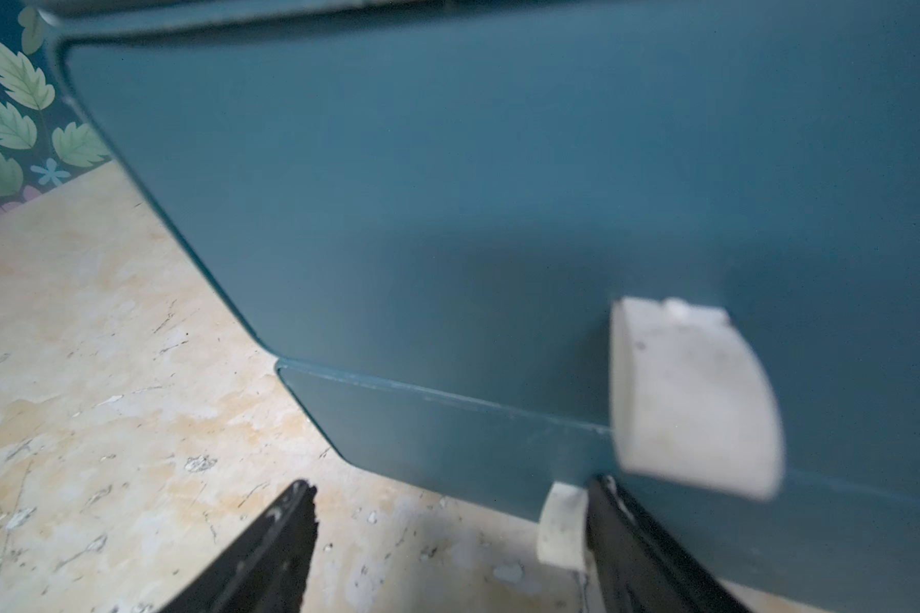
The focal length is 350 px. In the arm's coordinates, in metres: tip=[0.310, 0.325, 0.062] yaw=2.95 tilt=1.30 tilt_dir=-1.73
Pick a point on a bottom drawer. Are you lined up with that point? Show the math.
Bottom drawer: pixel (467, 438)
Where the gripper would land if lowered straight down: (457, 553)
Gap right in the image ≈ 0.009 m
Gap up in the image ≈ 0.014 m
Image right, in the arm's axes = (cos(yaw), sin(yaw)) = (cos(2.95), sin(2.95)) = (-0.982, 0.190)
Image up, in the arm's axes = (-sin(yaw), cos(yaw)) = (-0.190, -0.982)
Move = gap right × image right + gap up × image up = 0.009 × (-0.982, 0.190) + 0.014 × (-0.190, -0.982) = (-0.011, -0.012) m
New position = tip + move = (0.310, 0.325) + (-0.011, -0.012) = (0.299, 0.313) m
Distance to move = √((-0.011)² + (-0.012)²) = 0.016 m
Lined up (within 0.02 m)? 0.016 < 0.02, so yes
